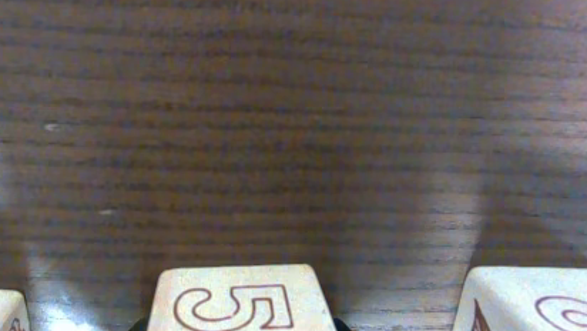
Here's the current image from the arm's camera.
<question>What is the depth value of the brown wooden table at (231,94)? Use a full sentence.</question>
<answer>The picture puts the brown wooden table at (231,94) at a depth of 7.8cm.</answer>
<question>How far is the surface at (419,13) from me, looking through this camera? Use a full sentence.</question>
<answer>The depth at the surface at (419,13) is 7.9cm.</answer>
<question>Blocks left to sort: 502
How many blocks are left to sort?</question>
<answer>There are 502 blocks left to sort.</answer>
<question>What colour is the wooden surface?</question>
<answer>Dark brown</answer>
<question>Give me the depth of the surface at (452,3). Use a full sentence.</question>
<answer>The surface at (452,3) appears at a camera distance of 7.9cm.</answer>
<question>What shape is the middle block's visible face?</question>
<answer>It is four-sided with rounded corners.</answer>
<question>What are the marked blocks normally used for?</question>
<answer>They are normally used for playing or learning numbers and letters.</answer>
